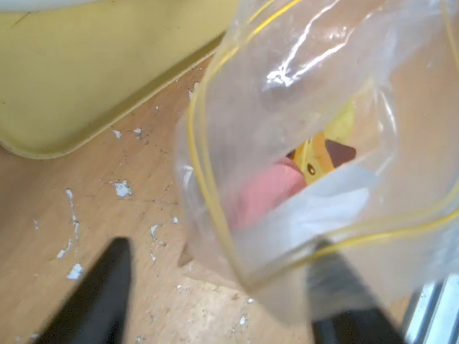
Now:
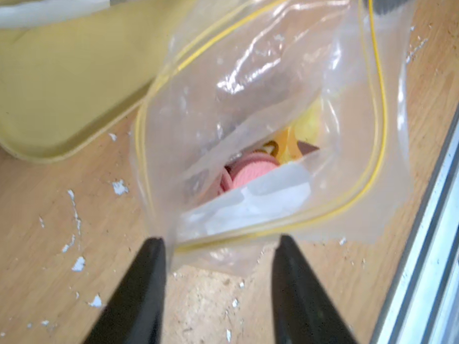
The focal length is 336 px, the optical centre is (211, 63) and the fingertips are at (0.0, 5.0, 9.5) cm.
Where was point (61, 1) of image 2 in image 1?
out of view
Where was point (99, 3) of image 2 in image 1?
out of view
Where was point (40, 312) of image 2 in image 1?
[30, 324]
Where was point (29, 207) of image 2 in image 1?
[23, 207]
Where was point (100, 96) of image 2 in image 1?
[105, 90]
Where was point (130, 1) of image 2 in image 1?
out of view
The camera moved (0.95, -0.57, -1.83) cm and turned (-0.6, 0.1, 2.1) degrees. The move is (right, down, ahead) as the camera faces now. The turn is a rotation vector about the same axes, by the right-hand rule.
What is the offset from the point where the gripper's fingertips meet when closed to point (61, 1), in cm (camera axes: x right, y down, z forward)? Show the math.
Same point in image 1: out of view, so can't triangulate
Estimated depth ≈ 22.3 cm
Right of the camera ≈ -10.0 cm
Down from the camera ≈ -3.9 cm
From the fingertips = (right, down, depth) − fingertips = (-10.0, -3.9, 22.3) − (0.0, 5.0, 9.5) = (-10.0, -8.9, 12.8) cm
Between the fingers? no
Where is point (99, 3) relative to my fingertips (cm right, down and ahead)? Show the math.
Same point in image 1: out of view, so can't triangulate
Estimated depth ≈ 23.6 cm
Right of the camera ≈ -7.9 cm
Down from the camera ≈ -4.0 cm
From the fingertips = (right, down, depth) − fingertips = (-7.9, -4.0, 23.6) − (0.0, 5.0, 9.5) = (-7.9, -9.0, 14.1) cm
Between the fingers? no
